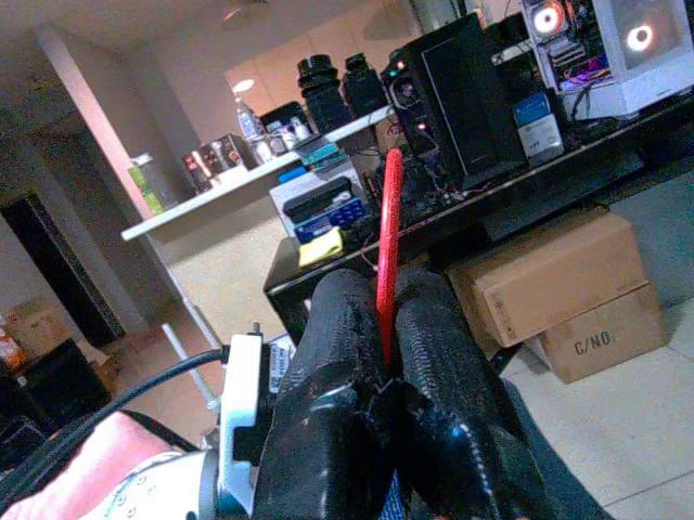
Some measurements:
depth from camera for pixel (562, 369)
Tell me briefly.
The depth of pixel (562, 369) is 124.3cm.
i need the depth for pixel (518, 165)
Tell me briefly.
The distance from the camera to pixel (518, 165) is 113.0cm.
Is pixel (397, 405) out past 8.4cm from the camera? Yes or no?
No
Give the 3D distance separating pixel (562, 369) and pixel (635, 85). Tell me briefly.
The vector from pixel (562, 369) to pixel (635, 85) has a length of 77.1cm.
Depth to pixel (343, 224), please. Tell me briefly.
In this image, the depth of pixel (343, 224) is roughly 153.2cm.
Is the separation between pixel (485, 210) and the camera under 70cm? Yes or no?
No
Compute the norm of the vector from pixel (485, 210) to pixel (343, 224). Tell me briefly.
The actual distance between pixel (485, 210) and pixel (343, 224) is close to 54.4cm.
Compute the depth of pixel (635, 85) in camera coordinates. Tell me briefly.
The camera is separated from pixel (635, 85) by 106.1cm.
